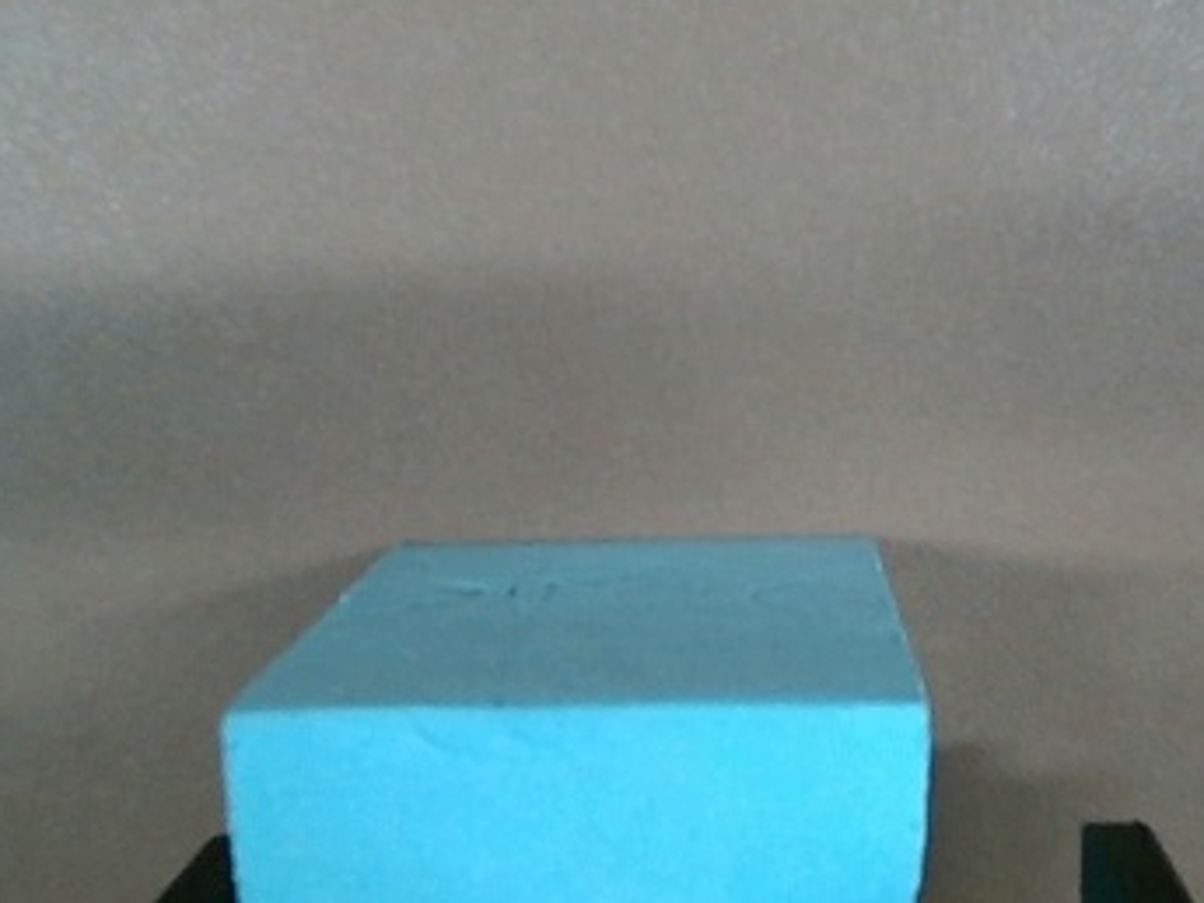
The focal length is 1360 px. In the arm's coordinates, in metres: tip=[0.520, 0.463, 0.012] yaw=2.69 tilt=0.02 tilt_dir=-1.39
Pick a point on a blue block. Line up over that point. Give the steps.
Blue block: pixel (579, 803)
Going straight down, the gripper lands at: (689, 845)
Error right in the image ≈ -0.005 m
Error up in the image ≈ 0.027 m
Image right, in the arm's axes = (cos(yaw), sin(yaw)) = (cos(2.69), sin(2.69)) = (-0.900, 0.436)
Image up, in the arm's axes = (-sin(yaw), cos(yaw)) = (-0.436, -0.900)
Move = error right × image right + error up × image up = -0.005 × (-0.900, 0.436) + 0.027 × (-0.436, -0.900) = (-0.007, -0.026) m
Goal = tip + move = (0.520, 0.463) + (-0.007, -0.026) = (0.513, 0.437) m
Length of the move = √((-0.007)² + (-0.026)²) = 0.027 m
Lined up to begin with (within 0.02 m)? 0.027 ≥ 0.02, so no
